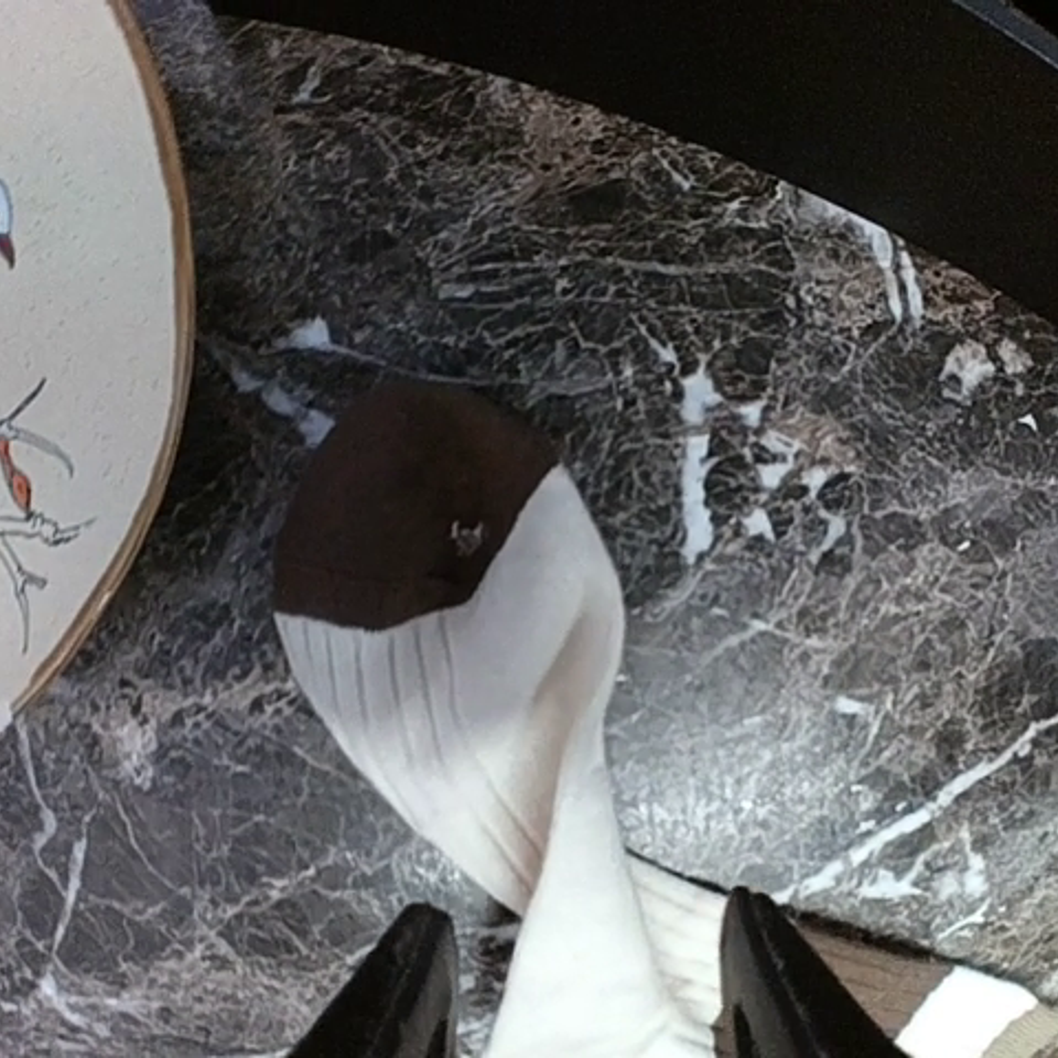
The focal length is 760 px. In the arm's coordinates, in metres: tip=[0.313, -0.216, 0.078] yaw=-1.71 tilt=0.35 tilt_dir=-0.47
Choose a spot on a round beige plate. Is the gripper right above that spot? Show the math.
Round beige plate: pixel (40, 270)
Going straight down, the gripper lands at: (556, 796)
Offset right in the image ≈ -0.103 m
Offset up in the image ≈ 0.104 m
Image right, in the arm's axes = (cos(yaw), sin(yaw)) = (cos(-1.71), sin(-1.71)) = (-0.139, -0.990)
Image up, in the arm's axes = (-sin(yaw), cos(yaw)) = (0.990, -0.139)
Move = offset right × image right + offset up × image up = -0.103 × (-0.139, -0.990) + 0.104 × (0.990, -0.139) = (0.117, 0.088) m
Target = tip + move = (0.313, -0.216) + (0.117, 0.088) = (0.430, -0.128) m
Distance to move = √(0.117² + 0.088²) = 0.146 m
Lined up (within 0.02 m)? 0.146 ≥ 0.02, so no
